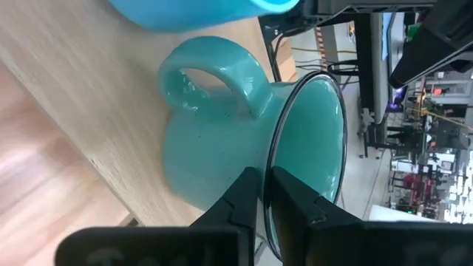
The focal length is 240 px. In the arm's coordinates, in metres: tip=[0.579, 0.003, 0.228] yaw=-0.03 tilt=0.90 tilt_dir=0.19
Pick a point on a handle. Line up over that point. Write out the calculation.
Handle: at (209, 54)
Where the gripper would land: (216, 162)
Gap right in the image ~ -0.006 m
Gap up in the image ~ 0.054 m
Image right, in the arm's axes = (cos(yaw), sin(yaw)) = (cos(-0.03), sin(-0.03)) = (1.000, -0.030)
Image up, in the arm's axes = (-sin(yaw), cos(yaw)) = (0.030, 1.000)
Move = gap right * image right + gap up * image up = -0.006 * (1.000, -0.030) + 0.054 * (0.030, 1.000) = (-0.004, 0.054) m
Goal = tip + move = (0.579, 0.003) + (-0.004, 0.054) = (0.575, 0.057) m
Distance to move = sqrt((-0.004)**2 + 0.054**2) = 0.054 m
Lined up to begin with (within 0.02 m)? 0.054 >= 0.02, so no
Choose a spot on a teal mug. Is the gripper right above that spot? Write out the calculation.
Teal mug: at (263, 125)
Where the gripper would land: (216, 162)
Gap right in the image ~ 0.007 m
Gap up in the image ~ 0.021 m
Image right, in the arm's axes = (cos(yaw), sin(yaw)) = (cos(-0.03), sin(-0.03)) = (1.000, -0.030)
Image up, in the arm's axes = (-sin(yaw), cos(yaw)) = (0.030, 1.000)
Move = gap right * image right + gap up * image up = 0.007 * (1.000, -0.030) + 0.021 * (0.030, 1.000) = (0.008, 0.021) m
Goal = tip + move = (0.579, 0.003) + (0.008, 0.021) = (0.587, 0.024) m
Distance to move = sqrt(0.008**2 + 0.021**2) = 0.022 m
Lined up (within 0.02 m)? 0.022 >= 0.02, so no
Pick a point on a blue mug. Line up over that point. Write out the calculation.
Blue mug: at (171, 15)
Where the gripper would land: (216, 162)
Gap right in the image ~ -0.014 m
Gap up in the image ~ 0.072 m
Image right, in the arm's axes = (cos(yaw), sin(yaw)) = (cos(-0.03), sin(-0.03)) = (1.000, -0.030)
Image up, in the arm's axes = (-sin(yaw), cos(yaw)) = (0.030, 1.000)
Move = gap right * image right + gap up * image up = -0.014 * (1.000, -0.030) + 0.072 * (0.030, 1.000) = (-0.012, 0.072) m
Goal = tip + move = (0.579, 0.003) + (-0.012, 0.072) = (0.567, 0.075) m
Distance to move = sqrt((-0.012)**2 + 0.072**2) = 0.073 m
Lined up to begin with (within 0.02 m)? 0.073 >= 0.02, so no
